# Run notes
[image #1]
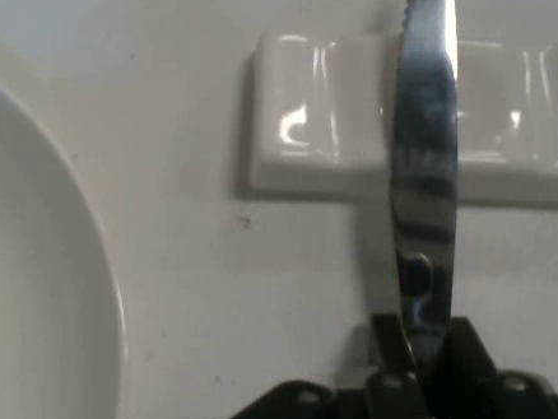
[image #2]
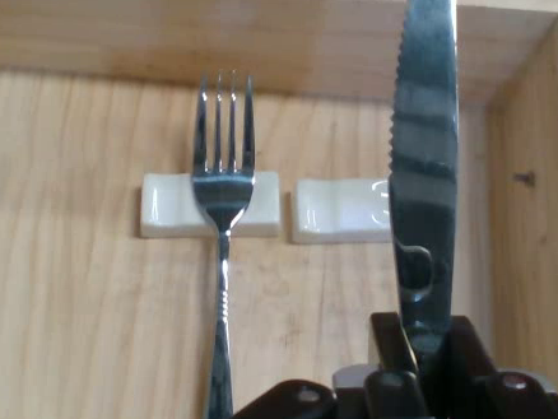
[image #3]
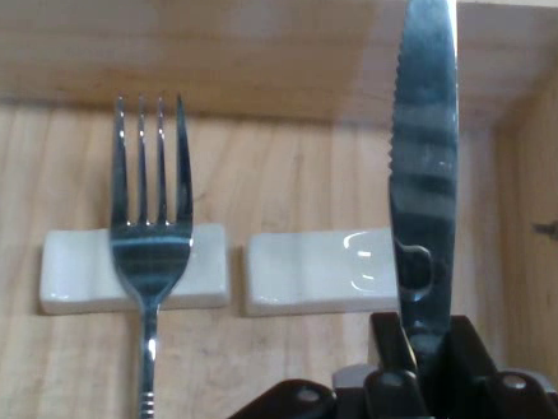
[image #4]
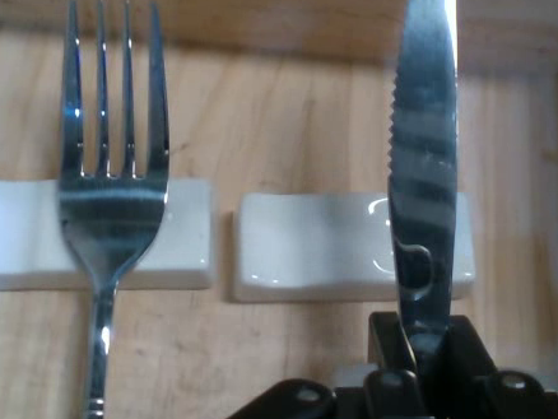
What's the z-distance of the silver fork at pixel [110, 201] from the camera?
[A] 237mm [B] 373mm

[A]

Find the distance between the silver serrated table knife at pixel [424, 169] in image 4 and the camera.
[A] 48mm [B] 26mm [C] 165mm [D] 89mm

[C]

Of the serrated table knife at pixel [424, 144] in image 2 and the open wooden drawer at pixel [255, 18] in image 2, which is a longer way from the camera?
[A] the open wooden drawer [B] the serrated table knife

[A]

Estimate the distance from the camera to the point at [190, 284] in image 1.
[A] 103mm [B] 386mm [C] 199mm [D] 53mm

[C]

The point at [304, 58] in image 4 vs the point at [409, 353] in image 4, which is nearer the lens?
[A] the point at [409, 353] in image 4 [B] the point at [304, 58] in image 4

[A]

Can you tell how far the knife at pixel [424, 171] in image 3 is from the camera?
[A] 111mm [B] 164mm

[B]

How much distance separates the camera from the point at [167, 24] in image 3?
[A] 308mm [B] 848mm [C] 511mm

[A]

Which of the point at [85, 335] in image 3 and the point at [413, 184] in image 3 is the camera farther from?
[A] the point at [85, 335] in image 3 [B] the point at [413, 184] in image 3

[A]

